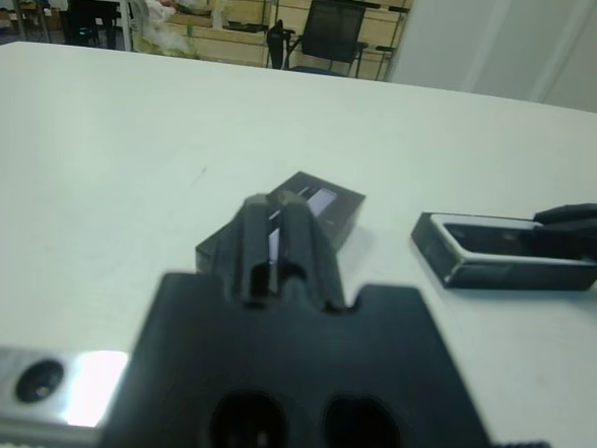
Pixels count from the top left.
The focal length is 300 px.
Query: How far from the camera would you say point (x=393, y=32) is? Round it. Write numbers in words.
Result: Two hundred sixty-four centimetres.
Query: What is the depth value of point (x=420, y=143)? Round it. Write numbers in words.
Result: Thirty-eight centimetres.
Query: More than 500 centimetres between the camera and point (x=391, y=4)? Return a boolean.
Result: False
Query: whether point (x=532, y=24) is farther from the viewer than point (x=500, y=346)
Return a boolean.
Result: True
Query: I need to know which of point (x=37, y=29) and point (x=574, y=394) is farther from the camera.
Result: Point (x=37, y=29).
